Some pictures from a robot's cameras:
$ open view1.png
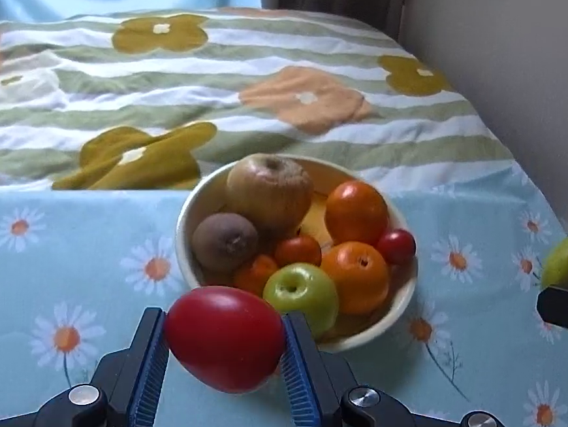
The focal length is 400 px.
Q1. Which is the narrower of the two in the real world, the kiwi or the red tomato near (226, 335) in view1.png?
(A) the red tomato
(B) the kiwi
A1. A

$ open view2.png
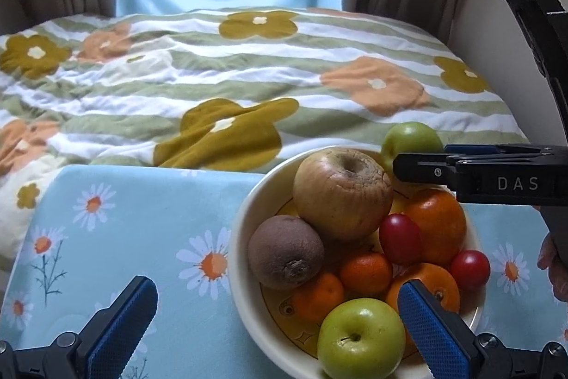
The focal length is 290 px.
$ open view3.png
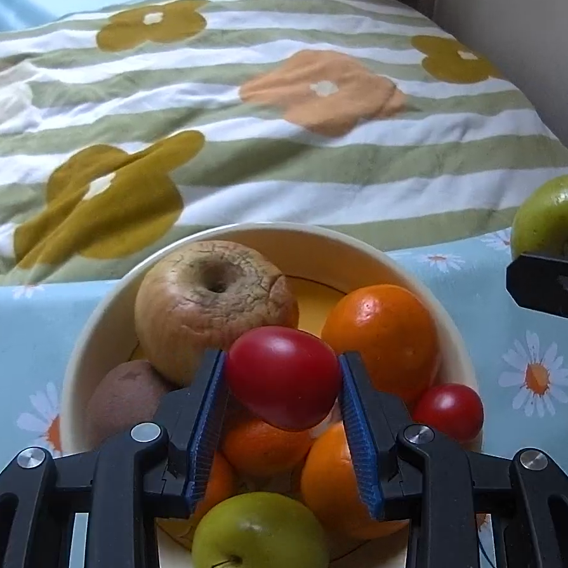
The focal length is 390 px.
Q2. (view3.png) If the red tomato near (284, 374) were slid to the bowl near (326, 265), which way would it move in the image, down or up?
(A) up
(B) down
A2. A

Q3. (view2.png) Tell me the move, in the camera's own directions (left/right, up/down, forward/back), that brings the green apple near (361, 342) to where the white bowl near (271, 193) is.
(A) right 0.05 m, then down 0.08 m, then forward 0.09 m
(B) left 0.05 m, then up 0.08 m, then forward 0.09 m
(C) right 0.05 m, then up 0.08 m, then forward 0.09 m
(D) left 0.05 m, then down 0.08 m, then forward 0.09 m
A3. B

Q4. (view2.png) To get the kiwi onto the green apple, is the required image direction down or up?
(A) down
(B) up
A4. A

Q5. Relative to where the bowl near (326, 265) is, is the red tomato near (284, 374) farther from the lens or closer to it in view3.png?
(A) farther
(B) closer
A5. B

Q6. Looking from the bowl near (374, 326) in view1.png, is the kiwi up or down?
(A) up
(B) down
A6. A

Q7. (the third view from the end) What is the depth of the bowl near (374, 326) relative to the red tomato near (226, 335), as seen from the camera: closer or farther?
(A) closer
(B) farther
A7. B

